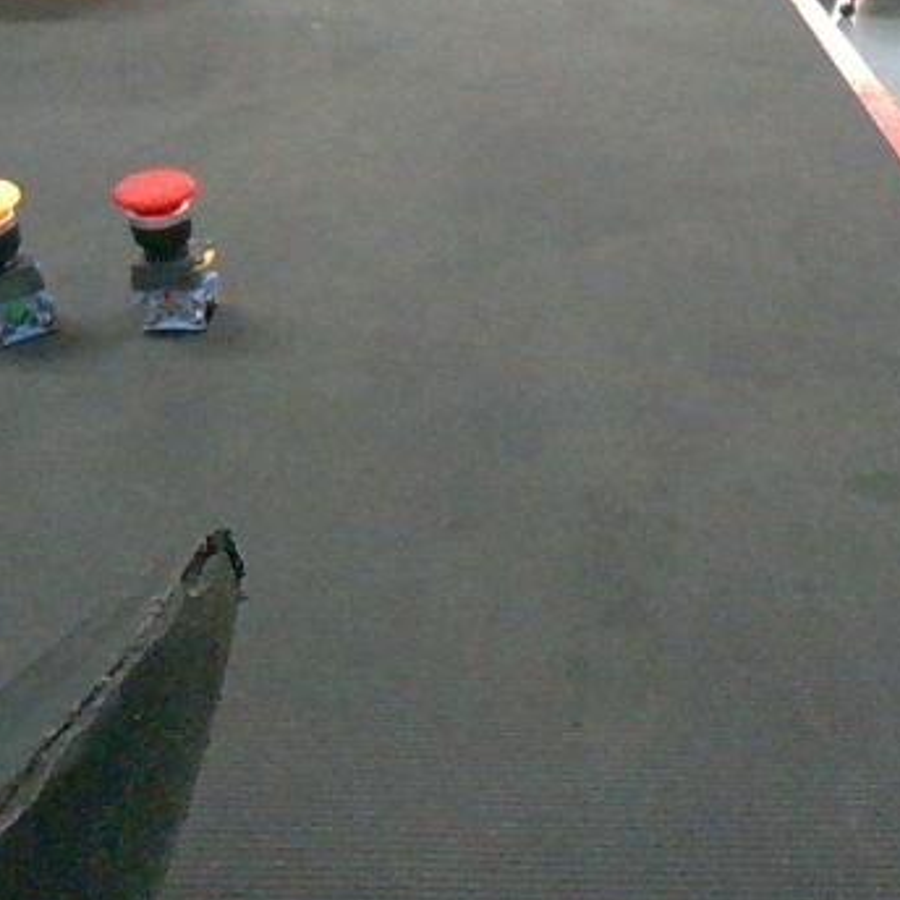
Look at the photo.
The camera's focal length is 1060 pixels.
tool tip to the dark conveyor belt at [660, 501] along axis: 26.7 centimetres.
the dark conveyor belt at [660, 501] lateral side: Right.
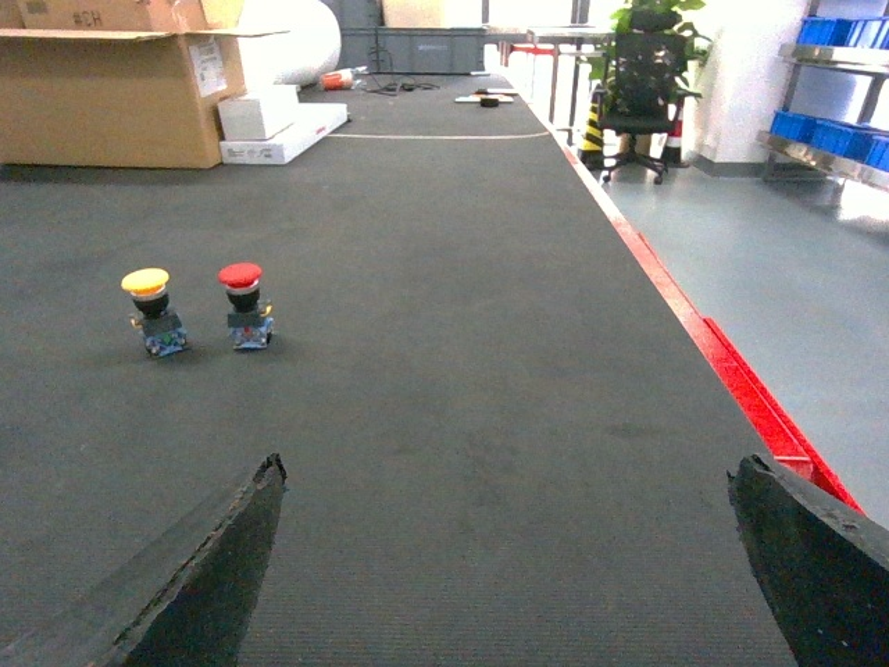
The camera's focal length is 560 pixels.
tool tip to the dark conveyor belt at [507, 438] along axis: 26.8 centimetres.
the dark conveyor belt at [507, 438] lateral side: Right.
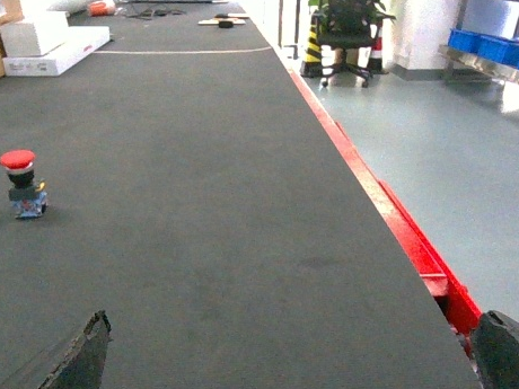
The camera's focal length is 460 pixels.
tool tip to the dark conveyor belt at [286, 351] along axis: 20.3 centimetres.
